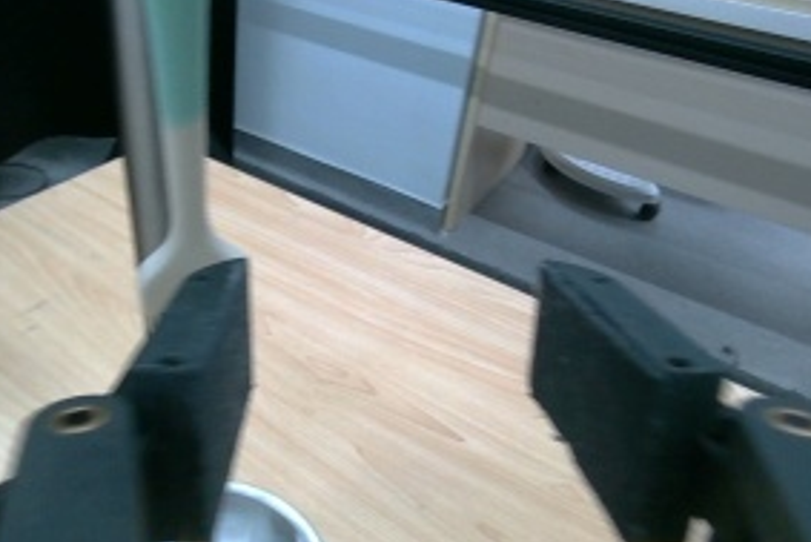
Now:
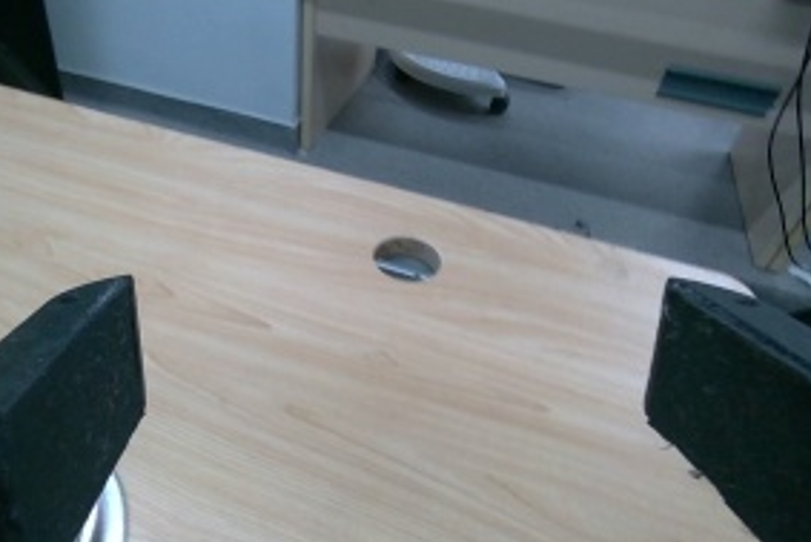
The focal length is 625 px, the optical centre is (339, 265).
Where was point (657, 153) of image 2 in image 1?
out of view
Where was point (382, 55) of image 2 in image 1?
[532, 148]
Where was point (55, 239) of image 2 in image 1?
[273, 320]
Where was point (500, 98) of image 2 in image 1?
[650, 205]
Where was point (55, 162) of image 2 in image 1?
[272, 245]
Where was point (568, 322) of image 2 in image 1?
hidden
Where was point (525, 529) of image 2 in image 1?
out of view
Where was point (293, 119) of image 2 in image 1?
[440, 200]
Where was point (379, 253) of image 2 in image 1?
hidden
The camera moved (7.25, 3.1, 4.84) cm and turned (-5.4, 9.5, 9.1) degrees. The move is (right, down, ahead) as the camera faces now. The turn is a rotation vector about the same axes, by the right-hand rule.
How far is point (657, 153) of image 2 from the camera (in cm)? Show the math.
Match in image 1: out of view, so can't triangulate
Depth by eye: about 179.0 cm
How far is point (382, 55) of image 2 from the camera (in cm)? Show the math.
Match in image 1: (532, 148)
Lens distortion: small
Corrected for the turn = (532, 148) rotated by (5.4, -9.5, -9.1) degrees = (402, 70)
Parallax in x = 402 - 382 = 20 px
Pixels from centre = 402 - 339 = 63 px
Depth = (focal length * move right - pixels from centre * move ahead) / parallax = (625 * 7.25 - 63 * 4.84) / 20 = (4531.25 - 304.92) / 20 = 4226.33 / 20 = 211.3 cm
